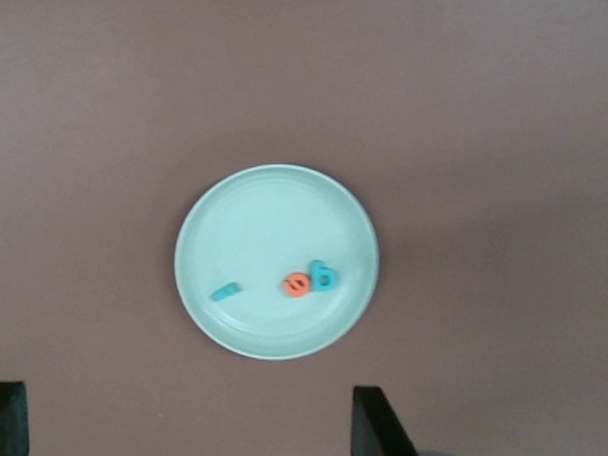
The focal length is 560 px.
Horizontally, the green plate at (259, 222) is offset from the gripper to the right.
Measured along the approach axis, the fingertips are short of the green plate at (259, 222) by 40.3 centimeters.
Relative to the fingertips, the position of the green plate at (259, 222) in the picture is higher.
